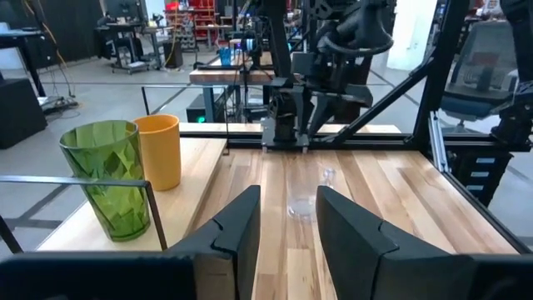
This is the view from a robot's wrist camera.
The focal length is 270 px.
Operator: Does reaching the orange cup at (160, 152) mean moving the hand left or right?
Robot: left
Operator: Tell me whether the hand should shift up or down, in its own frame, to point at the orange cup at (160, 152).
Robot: down
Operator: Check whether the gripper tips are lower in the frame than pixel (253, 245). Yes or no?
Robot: no
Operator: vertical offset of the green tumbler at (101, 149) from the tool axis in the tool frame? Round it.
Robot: 5 cm down
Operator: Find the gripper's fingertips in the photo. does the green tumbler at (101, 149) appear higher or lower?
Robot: higher
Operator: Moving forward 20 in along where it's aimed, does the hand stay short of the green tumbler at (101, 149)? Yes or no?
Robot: no
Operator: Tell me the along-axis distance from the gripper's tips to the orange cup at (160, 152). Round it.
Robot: ~32 cm
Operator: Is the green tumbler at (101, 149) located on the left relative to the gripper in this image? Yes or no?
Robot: yes
